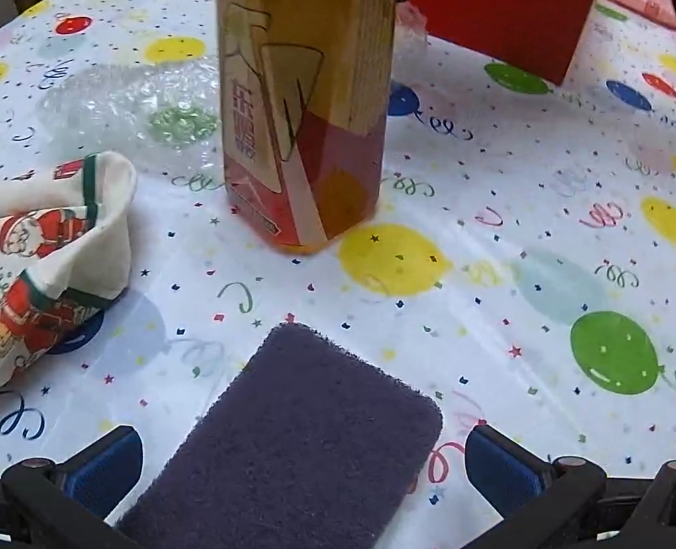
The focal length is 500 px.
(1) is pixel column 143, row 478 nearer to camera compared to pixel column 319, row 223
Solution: yes
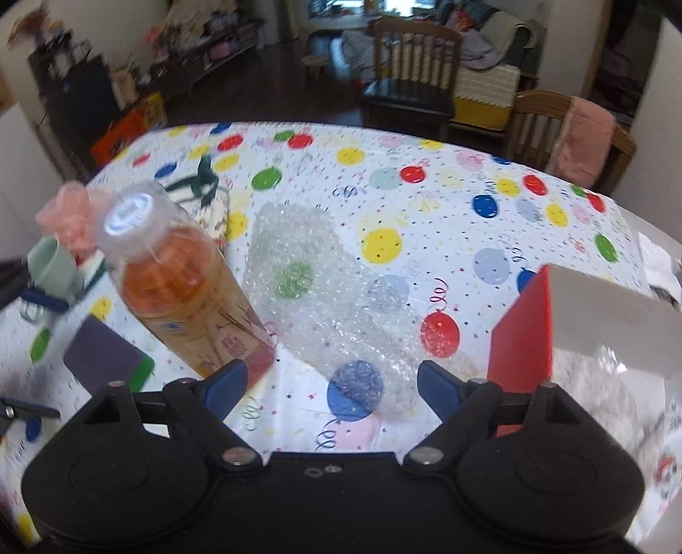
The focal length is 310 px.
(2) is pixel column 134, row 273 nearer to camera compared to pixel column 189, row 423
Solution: no
